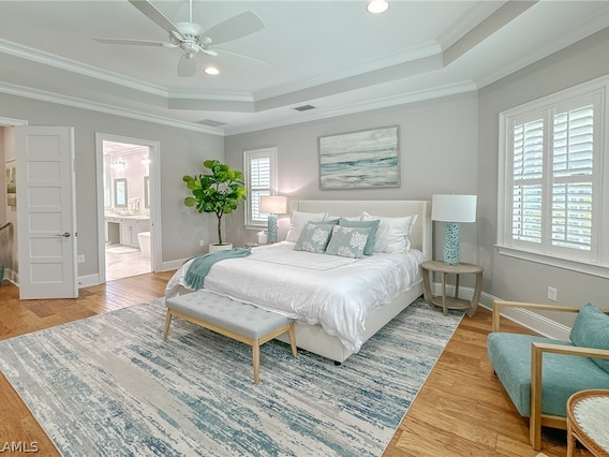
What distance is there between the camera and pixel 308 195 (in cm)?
568

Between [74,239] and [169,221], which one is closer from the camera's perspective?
[74,239]

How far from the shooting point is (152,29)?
3.22 metres

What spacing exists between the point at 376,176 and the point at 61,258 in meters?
4.60

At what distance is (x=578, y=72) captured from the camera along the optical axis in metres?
2.80

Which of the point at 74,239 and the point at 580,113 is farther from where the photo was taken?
the point at 74,239

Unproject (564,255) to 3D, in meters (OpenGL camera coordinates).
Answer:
(2.44, -0.26, -3.00)

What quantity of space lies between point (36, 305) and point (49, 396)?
8.36ft

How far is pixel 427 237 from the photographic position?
427cm

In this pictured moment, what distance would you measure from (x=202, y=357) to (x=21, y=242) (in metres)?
3.38

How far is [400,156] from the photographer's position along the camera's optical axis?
462cm

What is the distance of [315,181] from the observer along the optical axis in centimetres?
554

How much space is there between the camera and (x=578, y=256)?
2873 millimetres

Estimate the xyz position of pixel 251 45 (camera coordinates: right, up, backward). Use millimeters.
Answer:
(-584, 2013, -3531)

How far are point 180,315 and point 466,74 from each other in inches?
160

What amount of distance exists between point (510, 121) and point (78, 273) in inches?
245

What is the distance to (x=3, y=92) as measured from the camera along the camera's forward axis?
13.7ft

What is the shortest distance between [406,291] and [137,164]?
827 centimetres

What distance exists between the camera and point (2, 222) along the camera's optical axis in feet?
17.9

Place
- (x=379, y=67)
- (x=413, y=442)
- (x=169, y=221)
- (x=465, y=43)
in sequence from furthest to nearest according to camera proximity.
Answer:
(x=169, y=221), (x=379, y=67), (x=465, y=43), (x=413, y=442)

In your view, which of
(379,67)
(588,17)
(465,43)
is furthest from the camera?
(379,67)

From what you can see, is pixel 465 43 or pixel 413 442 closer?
pixel 413 442

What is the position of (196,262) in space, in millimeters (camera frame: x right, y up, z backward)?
(-1192, -373, -3551)
